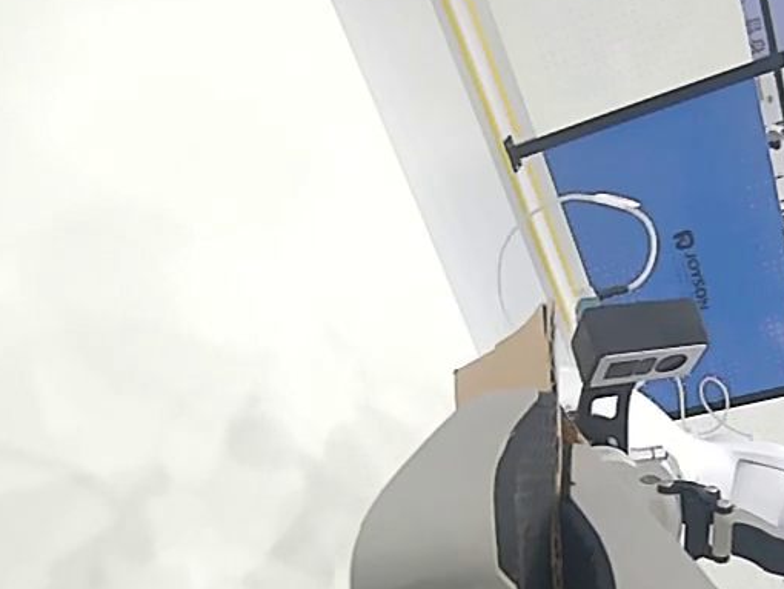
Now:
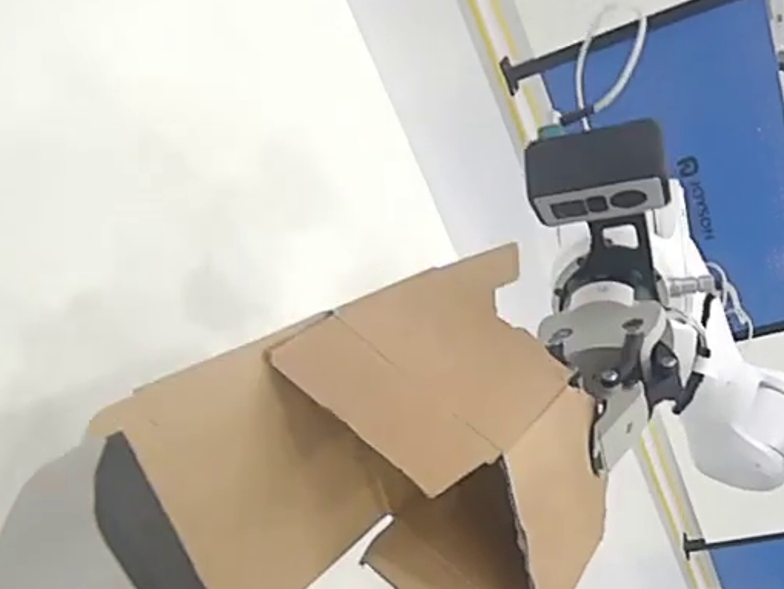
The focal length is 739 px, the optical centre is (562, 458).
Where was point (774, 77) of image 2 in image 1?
[764, 155]
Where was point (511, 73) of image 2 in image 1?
[514, 151]
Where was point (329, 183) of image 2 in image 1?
[352, 262]
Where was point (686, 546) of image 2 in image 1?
out of view
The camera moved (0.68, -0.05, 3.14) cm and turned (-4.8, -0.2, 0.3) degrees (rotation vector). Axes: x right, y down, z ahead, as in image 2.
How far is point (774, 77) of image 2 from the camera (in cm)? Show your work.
Match in image 1: (764, 155)
Lens distortion: small
Corrected for the turn = (764, 155) rotated by (4.8, 0.2, -0.3) degrees = (773, 78)
Parallax in x = 773 − 774 = -1 px, too small to triangulate
Depth ≈ 285.0 cm
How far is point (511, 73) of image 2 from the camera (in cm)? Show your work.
Match in image 1: (514, 151)
Lens distortion: small
Corrected for the turn = (514, 151) rotated by (4.8, 0.2, -0.3) degrees = (513, 76)
Parallax in y = 76 − 73 = 3 px, too small to triangulate
Depth ≈ 298.1 cm
